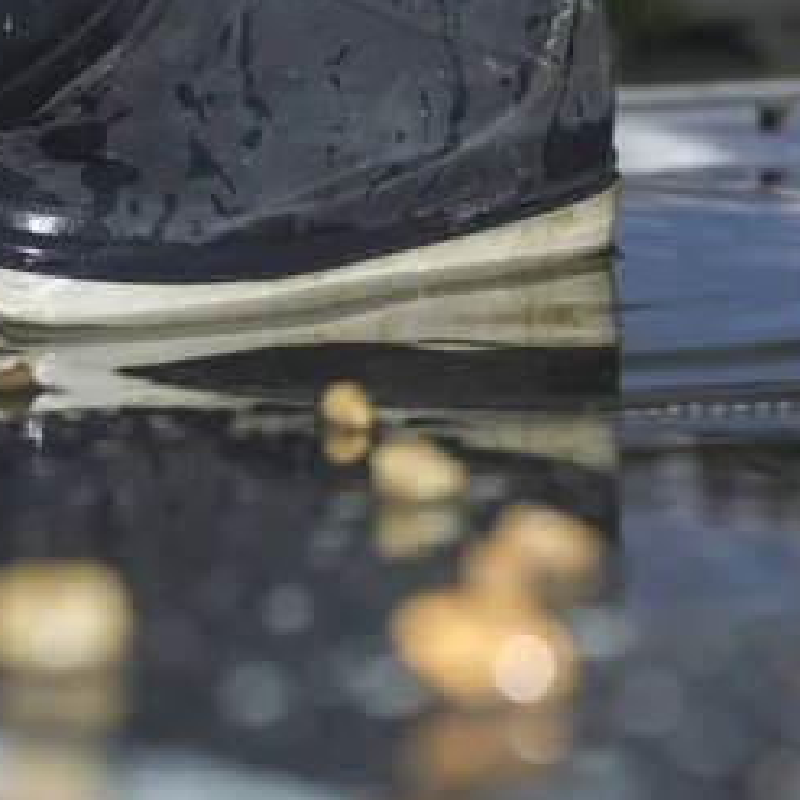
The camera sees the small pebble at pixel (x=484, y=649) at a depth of 78.8 centimeters.
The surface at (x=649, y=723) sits 76.7 centimeters from the camera.
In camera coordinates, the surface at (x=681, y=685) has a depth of 78.9 centimeters.
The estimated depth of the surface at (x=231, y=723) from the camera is 76.6 centimeters.
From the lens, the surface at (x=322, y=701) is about 78.0 centimeters away.
